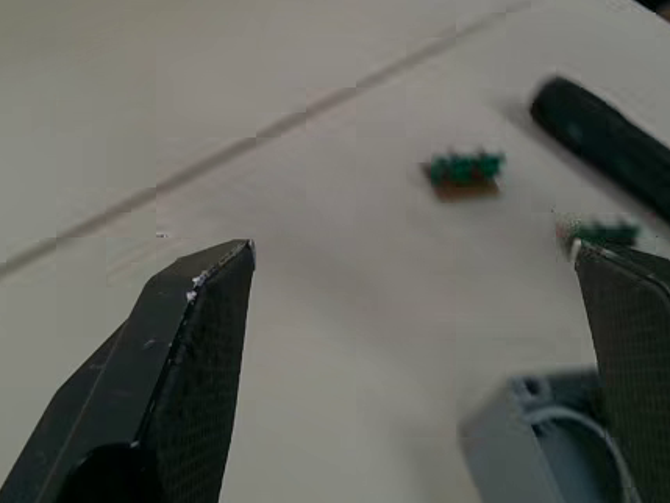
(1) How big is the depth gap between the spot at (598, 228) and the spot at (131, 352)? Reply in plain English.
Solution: The spot at (598, 228) is 11.8 inches farther back.
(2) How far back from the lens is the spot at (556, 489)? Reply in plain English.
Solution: Maybe 7.9 inches.
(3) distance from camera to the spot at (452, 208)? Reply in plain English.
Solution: The depth is 13.3 inches.
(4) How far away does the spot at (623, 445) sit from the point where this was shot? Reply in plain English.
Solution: Roughly 3.2 inches.
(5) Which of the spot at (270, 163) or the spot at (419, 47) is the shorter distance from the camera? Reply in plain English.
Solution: the spot at (270, 163)
